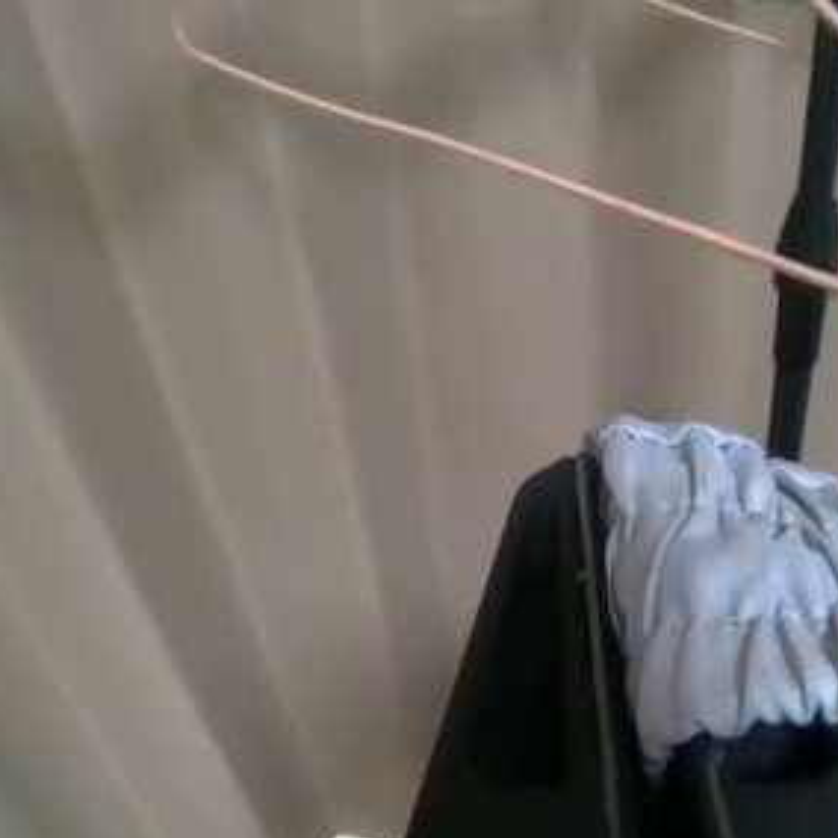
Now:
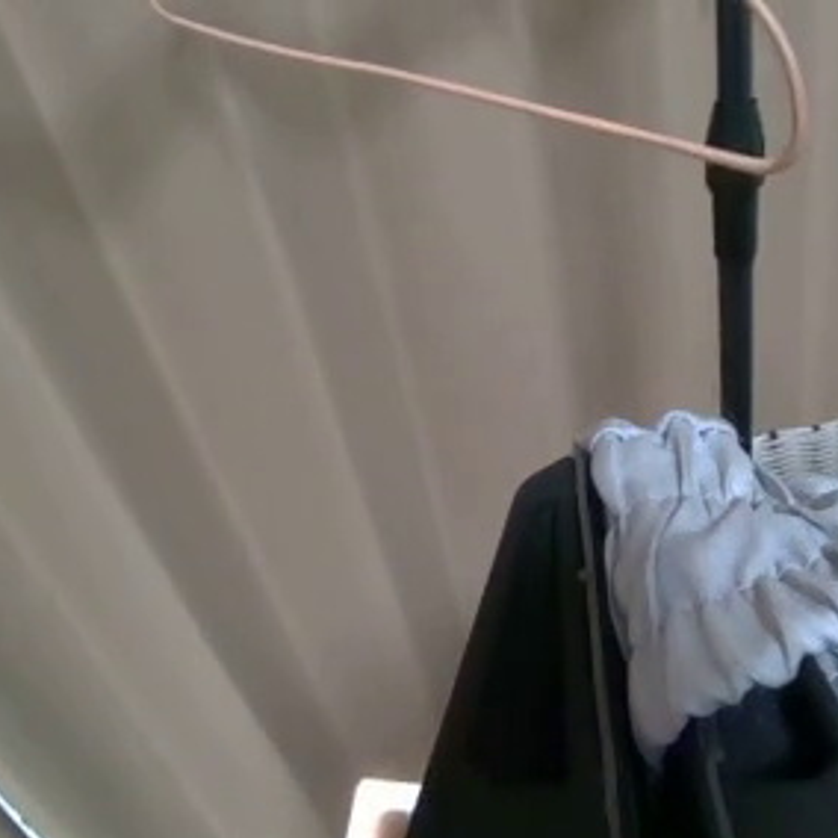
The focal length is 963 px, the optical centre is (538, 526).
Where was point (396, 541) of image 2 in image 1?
[399, 598]
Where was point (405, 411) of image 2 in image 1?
[422, 465]
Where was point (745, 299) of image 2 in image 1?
[806, 397]
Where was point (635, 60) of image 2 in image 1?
[700, 122]
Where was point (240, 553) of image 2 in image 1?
[232, 599]
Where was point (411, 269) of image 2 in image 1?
[443, 319]
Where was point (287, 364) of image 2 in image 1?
[303, 409]
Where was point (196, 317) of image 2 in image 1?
[210, 352]
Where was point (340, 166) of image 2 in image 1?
[380, 207]
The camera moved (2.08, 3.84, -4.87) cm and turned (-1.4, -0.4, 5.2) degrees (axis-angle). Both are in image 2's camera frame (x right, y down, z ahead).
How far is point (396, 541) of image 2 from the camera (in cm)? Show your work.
Match in image 1: (399, 598)
Lens distortion: small
Without the rotation = (399, 598) rotated by (1.4, 0.4, -5.2) degrees = (412, 586)
Parallax in y = 586 - 541 = 45 px
Pixels from centre = 586 - 526 = 60 px
Depth = (focal length * move down - pixels from centre * move ahead) / parallax = (963 * 3.84 - 60 * (-4.87)) / 45 = (3697.92 - (-292.2)) / 45 = 3990.12 / 45 = 88.7 cm
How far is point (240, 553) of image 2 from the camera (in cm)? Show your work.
Match in image 1: (232, 599)
Lens distortion: small
Without the rotation = (232, 599) rotated by (1.4, 0.4, -5.2) degrees = (247, 602)
Parallax in y = 602 - 553 = 49 px
Pixels from centre = 602 - 526 = 76 px
Depth = (focal length * move down - pixels from centre * move ahead) / parallax = (963 * 3.84 - 76 * (-4.87)) / 49 = (3697.92 - (-370.12)) / 49 = 4068.04 / 49 = 83.0 cm
